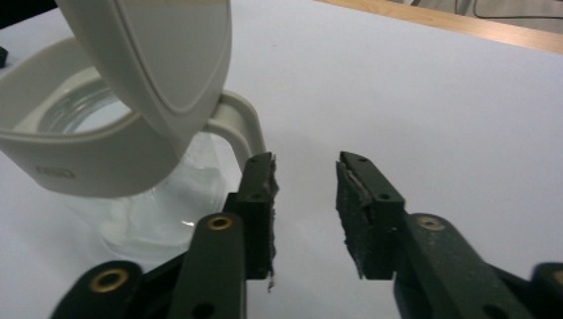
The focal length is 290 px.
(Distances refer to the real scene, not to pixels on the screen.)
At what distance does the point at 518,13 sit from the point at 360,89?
208.9 centimetres

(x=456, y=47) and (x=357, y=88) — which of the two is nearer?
(x=357, y=88)

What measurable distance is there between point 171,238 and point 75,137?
10.3 cm

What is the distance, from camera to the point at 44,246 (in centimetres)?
18.4

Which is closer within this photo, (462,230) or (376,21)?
(462,230)

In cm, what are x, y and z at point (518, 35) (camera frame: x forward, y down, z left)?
(36.1, -15.6, -29.9)

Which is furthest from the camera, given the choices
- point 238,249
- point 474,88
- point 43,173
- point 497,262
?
point 474,88

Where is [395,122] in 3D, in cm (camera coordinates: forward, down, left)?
(24.1, -3.0, -9.5)

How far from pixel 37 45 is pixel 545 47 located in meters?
0.62

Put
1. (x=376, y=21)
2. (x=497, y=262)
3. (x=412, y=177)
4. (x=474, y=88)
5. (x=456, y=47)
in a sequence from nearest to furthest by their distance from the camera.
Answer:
(x=497, y=262) < (x=412, y=177) < (x=474, y=88) < (x=456, y=47) < (x=376, y=21)

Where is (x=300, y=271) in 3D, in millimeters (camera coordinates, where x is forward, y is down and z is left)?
(167, 65, -11)

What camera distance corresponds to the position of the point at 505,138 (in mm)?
224

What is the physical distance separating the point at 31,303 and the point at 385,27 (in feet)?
1.33

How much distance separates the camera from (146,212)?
7.75 inches

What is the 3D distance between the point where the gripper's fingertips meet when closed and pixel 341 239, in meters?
0.08

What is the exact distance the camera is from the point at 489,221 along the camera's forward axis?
181 mm

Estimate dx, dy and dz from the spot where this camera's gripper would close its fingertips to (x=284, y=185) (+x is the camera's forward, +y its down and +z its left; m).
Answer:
(0.094, 0.012, 0.006)

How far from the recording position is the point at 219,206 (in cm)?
19.7

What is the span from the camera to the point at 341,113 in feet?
0.83

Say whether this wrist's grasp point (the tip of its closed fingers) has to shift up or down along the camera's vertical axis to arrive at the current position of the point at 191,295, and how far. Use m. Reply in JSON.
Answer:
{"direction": "down", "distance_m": 0.017}

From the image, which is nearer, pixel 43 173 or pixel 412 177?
pixel 43 173

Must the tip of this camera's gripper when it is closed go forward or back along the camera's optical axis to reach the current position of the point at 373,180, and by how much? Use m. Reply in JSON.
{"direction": "back", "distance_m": 0.028}

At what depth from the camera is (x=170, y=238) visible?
184 millimetres

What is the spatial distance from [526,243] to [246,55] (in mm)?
290

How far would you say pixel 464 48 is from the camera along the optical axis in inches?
12.16

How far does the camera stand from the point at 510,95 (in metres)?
0.26
